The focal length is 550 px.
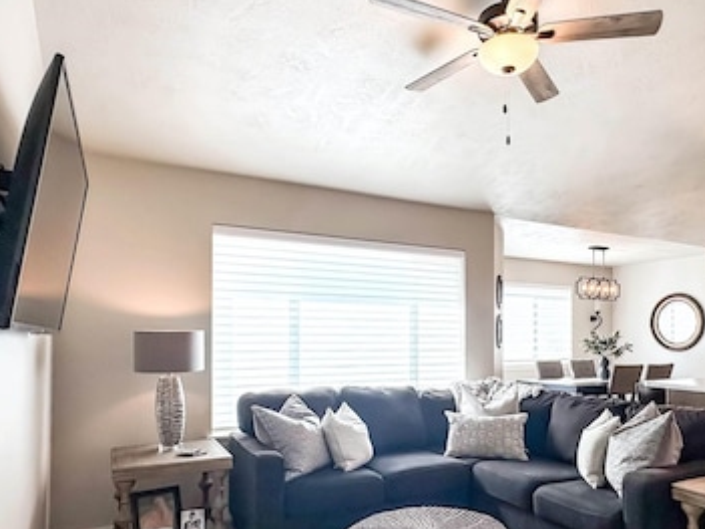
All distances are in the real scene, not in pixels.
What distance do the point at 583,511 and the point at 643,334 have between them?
21.9ft

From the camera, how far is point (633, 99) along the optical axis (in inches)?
140

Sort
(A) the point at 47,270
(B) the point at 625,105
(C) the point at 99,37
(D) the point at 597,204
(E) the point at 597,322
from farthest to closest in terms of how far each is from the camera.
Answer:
1. (E) the point at 597,322
2. (D) the point at 597,204
3. (B) the point at 625,105
4. (C) the point at 99,37
5. (A) the point at 47,270

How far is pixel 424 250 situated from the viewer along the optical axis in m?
4.96

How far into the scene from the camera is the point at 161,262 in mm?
4104

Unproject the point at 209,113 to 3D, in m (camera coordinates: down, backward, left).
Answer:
(-0.88, -3.65, 0.82)

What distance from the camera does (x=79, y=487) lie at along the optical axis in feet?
12.2

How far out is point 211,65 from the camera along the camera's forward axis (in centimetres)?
325

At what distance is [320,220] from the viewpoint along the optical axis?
4607 millimetres

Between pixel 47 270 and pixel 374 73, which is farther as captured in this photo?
pixel 374 73

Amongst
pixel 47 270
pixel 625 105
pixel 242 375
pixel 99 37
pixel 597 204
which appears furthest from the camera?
pixel 597 204

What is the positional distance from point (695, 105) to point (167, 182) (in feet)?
12.1

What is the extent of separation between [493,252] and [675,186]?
1787 mm

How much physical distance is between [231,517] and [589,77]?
3683 millimetres

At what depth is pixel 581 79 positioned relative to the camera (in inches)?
133

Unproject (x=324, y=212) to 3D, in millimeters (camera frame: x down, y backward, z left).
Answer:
(-394, -4630, 187)

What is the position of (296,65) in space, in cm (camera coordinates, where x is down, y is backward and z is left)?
(-106, -326, 27)

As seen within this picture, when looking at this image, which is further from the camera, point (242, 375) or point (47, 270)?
point (242, 375)

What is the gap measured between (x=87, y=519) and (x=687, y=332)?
773cm

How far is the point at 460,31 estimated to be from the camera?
117 inches

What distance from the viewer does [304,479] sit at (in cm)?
324

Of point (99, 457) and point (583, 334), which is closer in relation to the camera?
point (99, 457)

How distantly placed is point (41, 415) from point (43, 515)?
0.60 m
